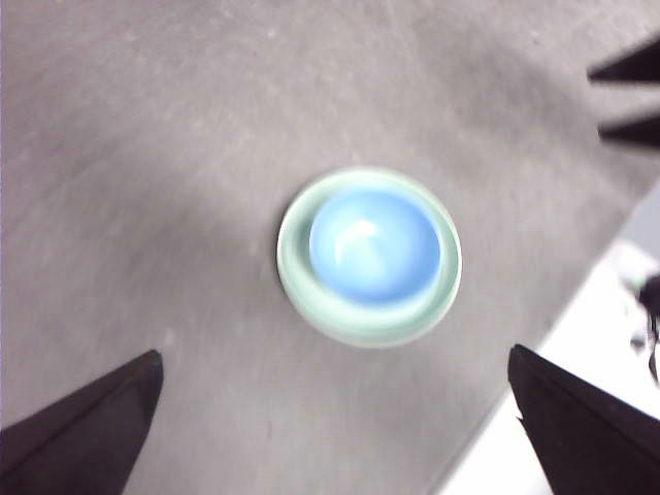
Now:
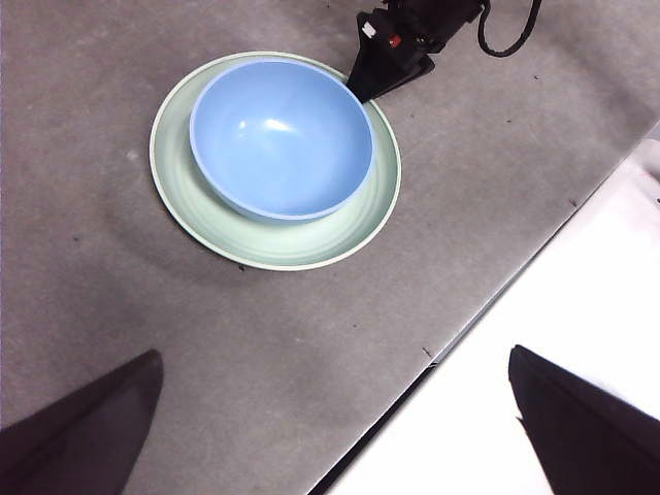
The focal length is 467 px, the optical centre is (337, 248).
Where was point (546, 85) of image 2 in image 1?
[521, 201]
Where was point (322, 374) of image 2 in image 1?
out of view
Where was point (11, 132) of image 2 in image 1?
[69, 332]
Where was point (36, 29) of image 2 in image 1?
[71, 223]
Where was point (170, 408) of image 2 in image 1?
out of view
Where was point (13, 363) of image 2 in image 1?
out of view
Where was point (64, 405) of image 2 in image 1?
on the gripper
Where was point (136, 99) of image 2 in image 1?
[166, 282]
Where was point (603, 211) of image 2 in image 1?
[575, 329]
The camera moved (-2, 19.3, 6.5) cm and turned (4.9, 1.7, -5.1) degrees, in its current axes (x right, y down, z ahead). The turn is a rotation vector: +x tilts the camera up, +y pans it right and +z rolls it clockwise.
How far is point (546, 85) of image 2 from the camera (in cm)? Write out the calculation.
Match in image 1: (521, 201)
Lens distortion: small
Corrected for the turn = (521, 201) rotated by (-4.9, -1.7, 5.1) degrees = (506, 257)
Shift in y = 257 − 85 = 172 px
Pixels from centre = 257 − 248 = 9 px
Depth = (focal length × move down − pixels from centre × move ahead) / shift = (467 × 19.3 − 9 × 6.5) / 172 = (9013.1 − 58.5) / 172 = 8954.6 / 172 = 52.1 cm
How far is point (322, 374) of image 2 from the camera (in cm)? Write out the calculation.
Match in image 1: out of view, so can't triangulate
Depth ≈ 34.1 cm
